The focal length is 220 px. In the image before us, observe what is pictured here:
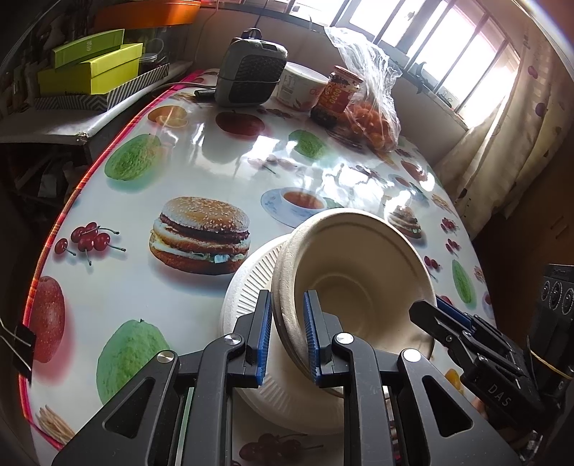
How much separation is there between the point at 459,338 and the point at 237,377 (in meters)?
0.137

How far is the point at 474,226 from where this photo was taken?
54.4 centimetres

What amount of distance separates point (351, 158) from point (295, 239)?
0.316 m

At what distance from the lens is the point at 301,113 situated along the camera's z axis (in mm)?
423

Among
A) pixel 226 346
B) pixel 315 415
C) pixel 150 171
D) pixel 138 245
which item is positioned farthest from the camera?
pixel 150 171

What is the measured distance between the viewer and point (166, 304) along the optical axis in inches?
5.93

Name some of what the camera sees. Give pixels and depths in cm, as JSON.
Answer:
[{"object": "glossy fruit-print cloth", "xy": [172, 154], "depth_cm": 23.2}, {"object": "white tub", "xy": [301, 86], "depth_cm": 37.4}, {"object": "red-labelled jar", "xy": [337, 96], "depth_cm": 36.2}, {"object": "small grey heater", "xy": [251, 68], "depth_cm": 27.2}]

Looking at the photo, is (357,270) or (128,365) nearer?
(128,365)

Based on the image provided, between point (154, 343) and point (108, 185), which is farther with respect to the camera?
point (108, 185)

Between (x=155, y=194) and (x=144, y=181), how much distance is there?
0.025 m

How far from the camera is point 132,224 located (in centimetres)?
17.1

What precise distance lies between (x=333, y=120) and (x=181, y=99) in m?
0.308

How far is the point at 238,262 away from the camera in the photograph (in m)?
0.193

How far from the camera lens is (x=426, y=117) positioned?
0.590 meters

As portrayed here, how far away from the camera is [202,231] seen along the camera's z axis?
0.196m

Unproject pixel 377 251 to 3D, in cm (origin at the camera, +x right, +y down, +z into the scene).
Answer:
(7.6, 0.9, 17.1)

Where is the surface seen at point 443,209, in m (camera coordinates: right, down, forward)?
(0.388, -0.077, 0.436)

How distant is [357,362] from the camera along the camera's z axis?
0.065 meters
